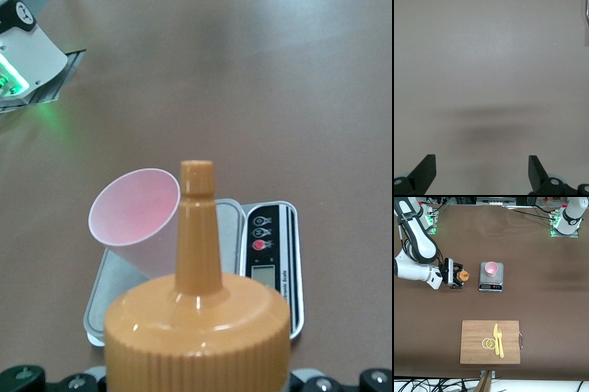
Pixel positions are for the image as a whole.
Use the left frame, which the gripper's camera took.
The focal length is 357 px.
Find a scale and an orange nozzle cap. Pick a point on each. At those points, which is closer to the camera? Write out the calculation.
Scale: at (271, 263), depth ≈ 33.3 cm
Orange nozzle cap: at (197, 338), depth ≈ 8.2 cm
Comparison: 8.2 < 33.3
Closer: orange nozzle cap
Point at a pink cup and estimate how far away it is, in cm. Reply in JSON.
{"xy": [134, 218], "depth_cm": 31.8}
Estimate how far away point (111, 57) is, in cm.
73.8
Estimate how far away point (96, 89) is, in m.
0.668
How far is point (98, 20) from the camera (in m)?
0.885
